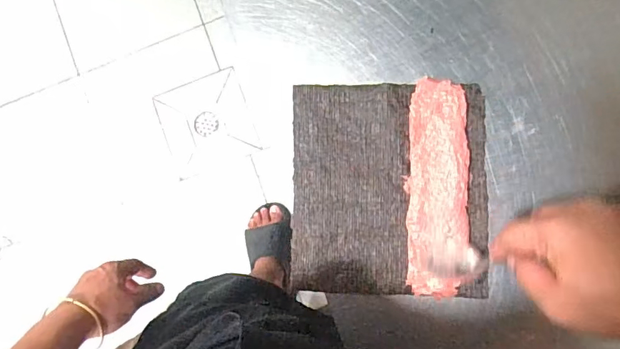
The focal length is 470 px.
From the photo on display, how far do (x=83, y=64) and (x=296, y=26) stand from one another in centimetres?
114.1

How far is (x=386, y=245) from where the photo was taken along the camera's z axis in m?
0.45

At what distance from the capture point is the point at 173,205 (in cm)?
134.4

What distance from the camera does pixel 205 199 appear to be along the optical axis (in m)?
1.34

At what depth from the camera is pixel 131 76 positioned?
134.1 cm

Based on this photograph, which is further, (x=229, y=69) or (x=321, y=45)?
(x=229, y=69)

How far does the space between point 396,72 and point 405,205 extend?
0.425ft

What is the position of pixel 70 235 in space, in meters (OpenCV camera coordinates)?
(-0.729, 0.186, 1.422)

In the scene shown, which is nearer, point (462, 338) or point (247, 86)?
point (462, 338)

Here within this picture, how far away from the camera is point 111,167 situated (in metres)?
1.39

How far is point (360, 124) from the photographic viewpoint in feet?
1.49

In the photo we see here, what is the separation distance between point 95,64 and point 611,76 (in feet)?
4.40

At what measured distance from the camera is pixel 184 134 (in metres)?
1.33

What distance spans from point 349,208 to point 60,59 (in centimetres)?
127.1

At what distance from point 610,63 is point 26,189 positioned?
150.4 cm

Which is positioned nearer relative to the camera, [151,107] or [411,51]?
[411,51]

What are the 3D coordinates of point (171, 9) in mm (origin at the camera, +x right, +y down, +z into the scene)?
(-421, -501, 1423)

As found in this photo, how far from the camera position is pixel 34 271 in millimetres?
1433

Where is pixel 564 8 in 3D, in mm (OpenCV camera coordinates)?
(240, -156, 440)

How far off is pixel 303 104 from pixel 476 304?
25.0cm

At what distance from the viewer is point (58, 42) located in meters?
1.38
